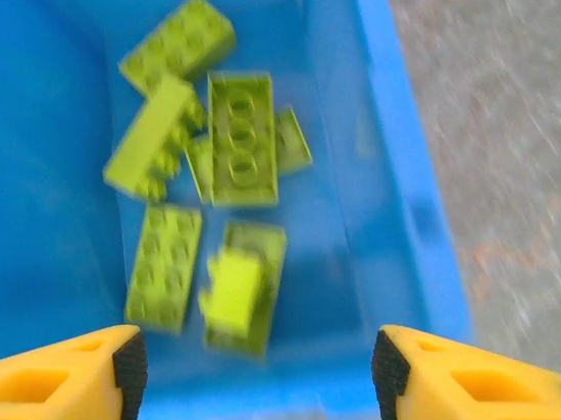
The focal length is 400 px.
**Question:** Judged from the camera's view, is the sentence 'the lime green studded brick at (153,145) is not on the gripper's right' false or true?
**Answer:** True.

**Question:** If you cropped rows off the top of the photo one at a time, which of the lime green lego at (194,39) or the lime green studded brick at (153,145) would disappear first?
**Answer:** The lime green lego.

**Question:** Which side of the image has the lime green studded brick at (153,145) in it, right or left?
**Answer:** Left.

